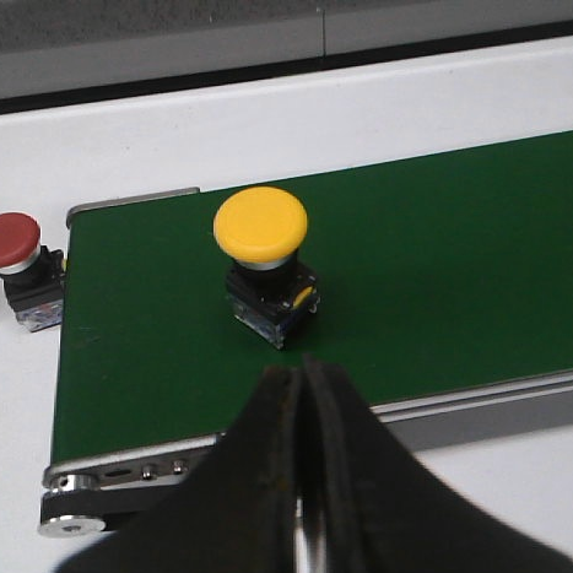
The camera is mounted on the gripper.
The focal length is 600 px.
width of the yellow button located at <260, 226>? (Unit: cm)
About 3.7 cm.
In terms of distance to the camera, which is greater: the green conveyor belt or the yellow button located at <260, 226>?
The green conveyor belt is farther.
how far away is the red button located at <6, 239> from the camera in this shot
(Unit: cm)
Estimated at 33.6 cm.
